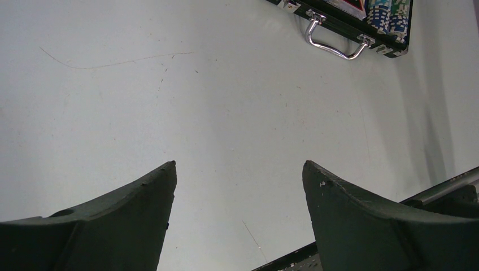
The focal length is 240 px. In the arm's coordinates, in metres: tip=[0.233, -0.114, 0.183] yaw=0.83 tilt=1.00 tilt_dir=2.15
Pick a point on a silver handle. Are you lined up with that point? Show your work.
Silver handle: pixel (318, 18)
Going straight down, the gripper lands at: (190, 160)
Offset right in the image ≈ 0.183 m
Offset up in the image ≈ 0.212 m
Image right, in the arm's axes = (cos(yaw), sin(yaw)) = (cos(0.83), sin(0.83)) = (0.675, 0.738)
Image up, in the arm's axes = (-sin(yaw), cos(yaw)) = (-0.738, 0.675)
Move = offset right × image right + offset up × image up = 0.183 × (0.675, 0.738) + 0.212 × (-0.738, 0.675) = (-0.033, 0.278) m
New position = tip + move = (0.233, -0.114) + (-0.033, 0.278) = (0.200, 0.164) m
Length of the move = √((-0.033)² + 0.278²) = 0.280 m
Lined up (within 0.02 m)? 0.280 ≥ 0.02, so no
